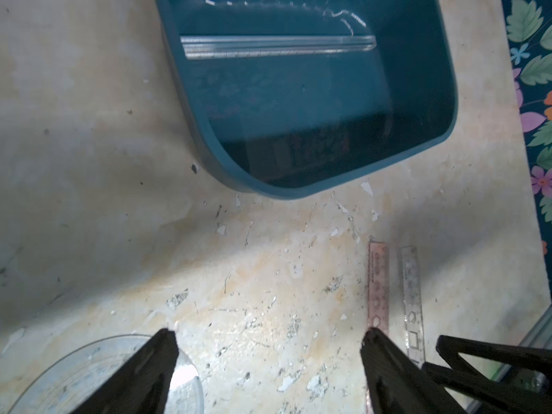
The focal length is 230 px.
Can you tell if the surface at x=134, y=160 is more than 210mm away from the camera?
no
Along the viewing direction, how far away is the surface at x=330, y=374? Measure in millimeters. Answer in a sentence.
I'd say 212mm.
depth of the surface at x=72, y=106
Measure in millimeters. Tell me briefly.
Roughly 139mm from the viewpoint.
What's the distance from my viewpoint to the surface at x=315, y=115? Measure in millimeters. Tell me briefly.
Looks like 219mm.
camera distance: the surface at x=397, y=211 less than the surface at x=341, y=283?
no
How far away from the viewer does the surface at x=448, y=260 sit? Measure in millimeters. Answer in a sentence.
It's about 317mm away.
